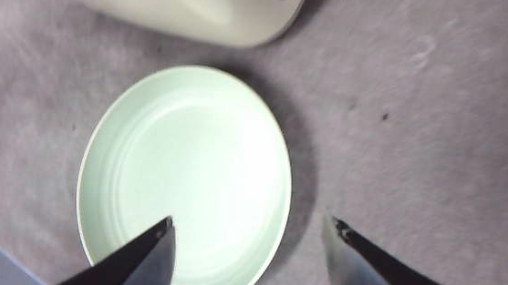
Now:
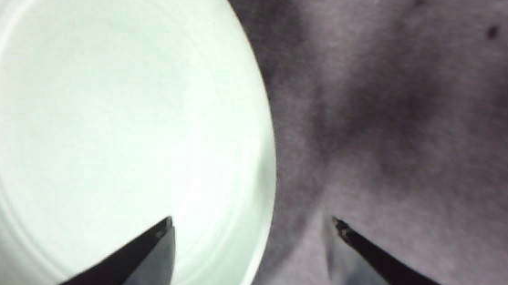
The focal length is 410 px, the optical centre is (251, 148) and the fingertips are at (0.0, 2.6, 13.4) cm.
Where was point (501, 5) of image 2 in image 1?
[387, 105]
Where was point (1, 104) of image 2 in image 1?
[127, 174]
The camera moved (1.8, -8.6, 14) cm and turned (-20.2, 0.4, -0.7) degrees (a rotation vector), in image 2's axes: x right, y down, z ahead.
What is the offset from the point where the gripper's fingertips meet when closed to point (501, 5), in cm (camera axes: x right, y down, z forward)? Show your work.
Same point in image 1: (387, 105)
Lens distortion: small
With the camera's turn undone = (387, 105) rotated by (20.2, -0.4, 0.7) degrees = (400, -51)
Parallax in x = 400 - 501 = -101 px
Pixels from centre = 400 - 251 = 149 px
Depth = (focal length × move right - pixels from centre × move ahead) / parallax = (410 × 1.8 - 149 × 14) / (-101) = (738 - 2086) / (-101) = -1348 / (-101) = 13.3 cm
Right of the camera = (x - centre x) × depth / focal length = (501 - 251) × 13.3 / 410 = 8.1 cm
Down from the camera = (y - centre y) × depth / focal length = (5 - 148) × 13.3 / 410 = -4.6 cm
Offset = (right, down, depth) - fingertips = (8.1, -4.6, 13.3) - (0.0, 2.6, 13.4) = (8.1, -7.2, -0.1) cm
Would closing now pinch that exact spot? no
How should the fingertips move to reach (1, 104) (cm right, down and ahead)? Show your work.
Same point in image 1: (127, 174)
Lens distortion: small
With the camera's turn undone = (127, 174) rotated by (20.2, -0.4, 0.7) degrees = (119, 24)
Parallax in x = 119 - 1 = 118 px
Pixels from centre = 119 - 251 = -132 px
Depth = (focal length × move right - pixels from centre × move ahead) / parallax = (410 × 1.8 - (-132) × 14) / 118 = (738 - (-1848)) / 118 = 2586 / 118 = 21.9 cm
Right of the camera = (x - centre x) × depth / focal length = (1 - 251) × 21.9 / 410 = -13.4 cm
Down from the camera = (y - centre y) × depth / focal length = (104 - 148) × 21.9 / 410 = -2.4 cm
Offset = (right, down, depth) - fingertips = (-13.4, -2.4, 21.9) - (0.0, 2.6, 13.4) = (-13.4, -5.0, 8.5) cm
Would closing now pinch that exact spot? no
